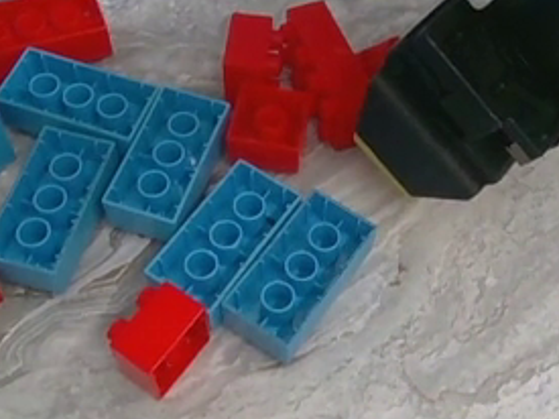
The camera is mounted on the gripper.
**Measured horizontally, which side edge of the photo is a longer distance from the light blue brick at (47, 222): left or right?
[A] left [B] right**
B

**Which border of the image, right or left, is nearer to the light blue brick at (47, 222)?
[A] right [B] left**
B

